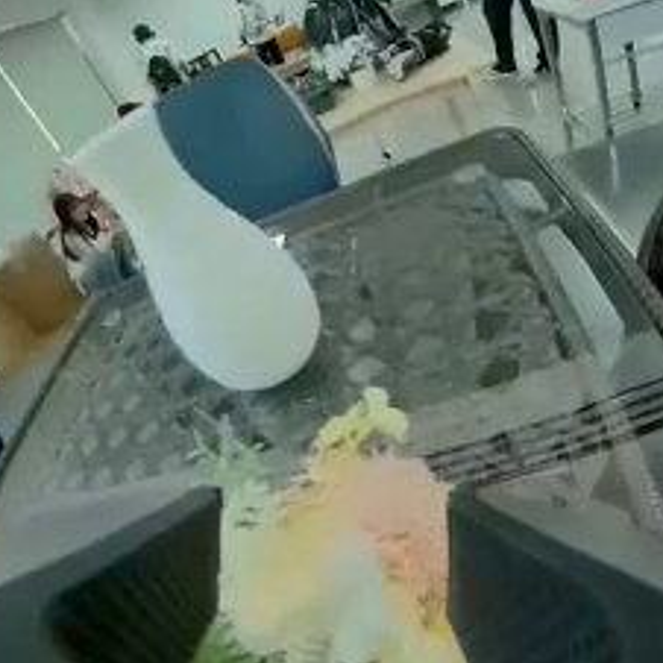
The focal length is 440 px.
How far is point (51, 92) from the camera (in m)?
4.369
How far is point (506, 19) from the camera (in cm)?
268.7
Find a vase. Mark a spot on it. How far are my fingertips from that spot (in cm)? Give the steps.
Where the fingertips would meet: pixel (302, 495), depth: about 10.7 cm
Vase: pixel (233, 297), depth: about 27.3 cm
Ahead = object depth - fingertip depth = 27.3 - 10.7 = 16.6 cm
Right of the fingertips: about -5.4 cm
Down from the fingertips: about -4.6 cm
Distance = sqrt(ahead^2 + right^2 + down^2) = sqrt(16.6^2 + (-5.4)^2 + (-4.6)^2) = 18.1 cm
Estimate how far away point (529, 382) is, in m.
0.240
